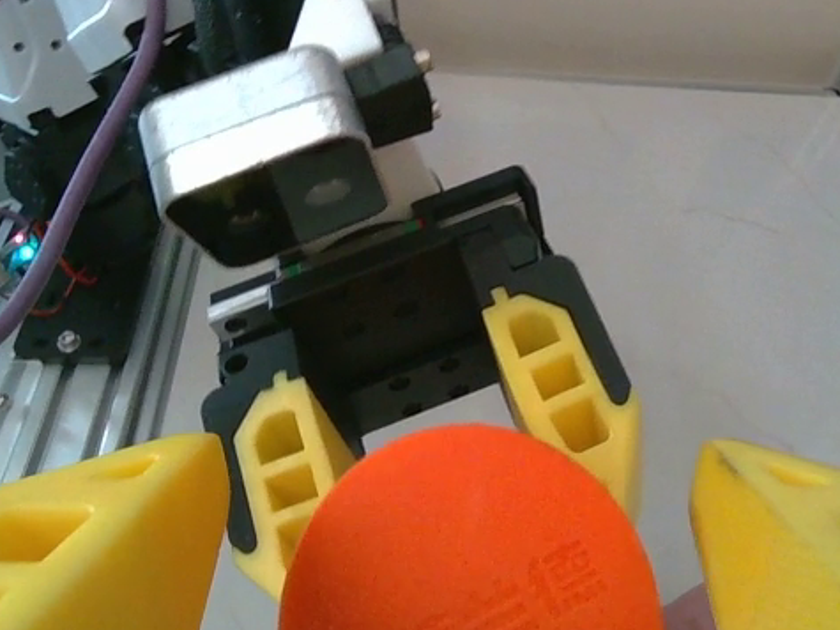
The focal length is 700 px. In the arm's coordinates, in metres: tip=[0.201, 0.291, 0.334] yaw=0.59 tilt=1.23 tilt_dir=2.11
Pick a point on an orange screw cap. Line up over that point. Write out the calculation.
Orange screw cap: at (473, 540)
Where the gripper would land: (460, 469)
Error right in the image: about 0.001 m
Error up in the image: about -0.010 m
Image right, in the arm's axes = (cos(yaw), sin(yaw)) = (cos(0.59), sin(0.59)) = (0.831, 0.556)
Image up, in the arm's axes = (-sin(yaw), cos(yaw)) = (-0.556, 0.831)
Move = error right * image right + error up * image up = 0.001 * (0.831, 0.556) + (-0.010) * (-0.556, 0.831) = (0.006, -0.008) m
New position = tip + move = (0.201, 0.291) + (0.006, -0.008) = (0.207, 0.283) m
Distance to move = sqrt(0.006^2 + (-0.008)^2) = 0.010 m
Lined up to begin with (within 0.02 m)? 0.010 < 0.02, so yes
